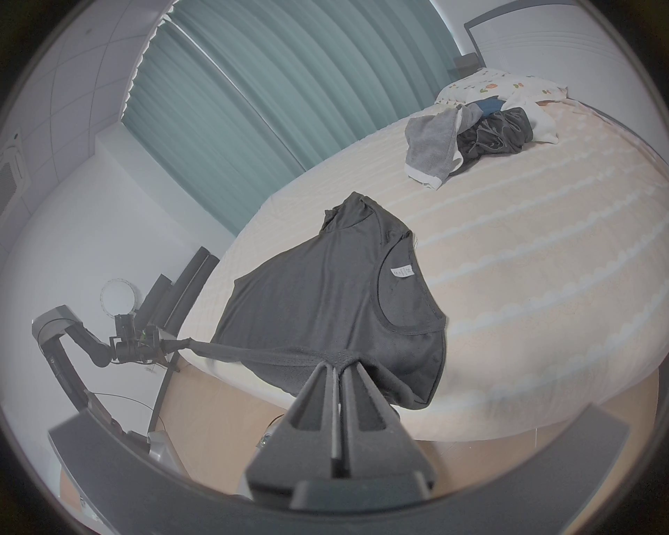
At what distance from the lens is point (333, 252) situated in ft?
1.33

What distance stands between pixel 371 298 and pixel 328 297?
8.8cm

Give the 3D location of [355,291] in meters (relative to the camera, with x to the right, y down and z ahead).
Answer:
(0.036, 0.039, 0.300)

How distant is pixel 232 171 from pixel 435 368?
7.620ft

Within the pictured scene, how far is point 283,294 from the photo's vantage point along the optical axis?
41.8 centimetres

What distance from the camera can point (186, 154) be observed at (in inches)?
60.57

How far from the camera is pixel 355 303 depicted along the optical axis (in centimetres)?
28.2

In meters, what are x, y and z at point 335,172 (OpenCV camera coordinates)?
(0.008, -0.477, 0.845)

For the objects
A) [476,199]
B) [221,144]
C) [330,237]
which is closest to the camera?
[476,199]

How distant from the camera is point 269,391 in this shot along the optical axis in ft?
0.93

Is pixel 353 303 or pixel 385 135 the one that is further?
pixel 385 135

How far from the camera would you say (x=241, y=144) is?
1.46 meters

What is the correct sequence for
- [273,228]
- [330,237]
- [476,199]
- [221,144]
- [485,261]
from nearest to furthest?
1. [485,261]
2. [476,199]
3. [330,237]
4. [273,228]
5. [221,144]

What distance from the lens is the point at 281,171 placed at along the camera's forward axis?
5.504ft

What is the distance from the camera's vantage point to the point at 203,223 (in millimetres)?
2166

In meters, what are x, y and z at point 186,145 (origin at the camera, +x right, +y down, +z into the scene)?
(-1.685, -1.393, 1.451)

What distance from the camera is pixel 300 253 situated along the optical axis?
0.49 meters

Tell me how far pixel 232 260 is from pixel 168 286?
168.6 cm

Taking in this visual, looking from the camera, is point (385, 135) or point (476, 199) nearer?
point (476, 199)

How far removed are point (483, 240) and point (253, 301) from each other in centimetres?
54.1

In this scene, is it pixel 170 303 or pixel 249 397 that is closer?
pixel 249 397

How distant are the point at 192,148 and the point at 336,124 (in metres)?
1.66

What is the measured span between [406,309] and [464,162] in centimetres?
37.1
